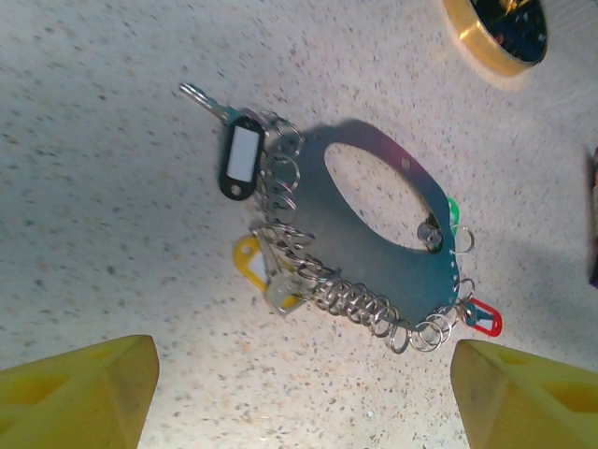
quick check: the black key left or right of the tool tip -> Left
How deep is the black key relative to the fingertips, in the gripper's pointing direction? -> ~5.2 inches
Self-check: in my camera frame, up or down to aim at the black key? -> Up
